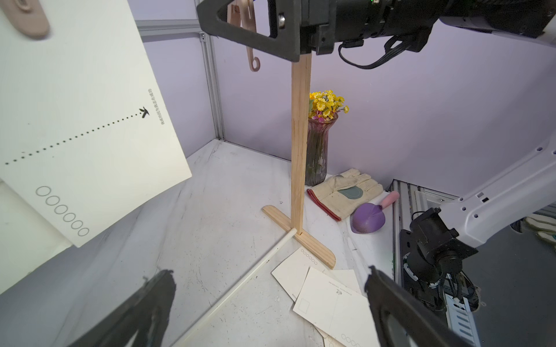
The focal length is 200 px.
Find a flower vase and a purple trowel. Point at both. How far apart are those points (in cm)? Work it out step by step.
Flower vase: at (317, 134), depth ≈ 56.0 cm
Purple trowel: at (367, 217), depth ≈ 51.9 cm
Offset across the image ≈ 24.9 cm
Depth offset = 56.0 - 51.9 = 4.1 cm
Distance = √(offset across the image² + depth offset²) = √(24.9² + 4.1²) = 25.2 cm
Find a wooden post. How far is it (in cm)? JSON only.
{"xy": [302, 73], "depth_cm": 27.7}
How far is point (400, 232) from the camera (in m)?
0.51
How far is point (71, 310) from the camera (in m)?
0.36
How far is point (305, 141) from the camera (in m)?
0.34
